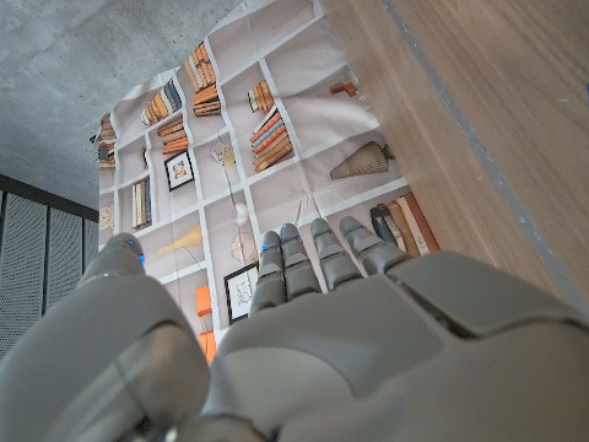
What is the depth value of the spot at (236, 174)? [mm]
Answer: 719 millimetres
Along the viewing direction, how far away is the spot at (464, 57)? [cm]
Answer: 27.6 centimetres
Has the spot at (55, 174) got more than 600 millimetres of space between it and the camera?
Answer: yes
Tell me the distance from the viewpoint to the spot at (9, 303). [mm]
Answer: 1022 millimetres
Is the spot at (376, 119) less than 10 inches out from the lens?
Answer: no
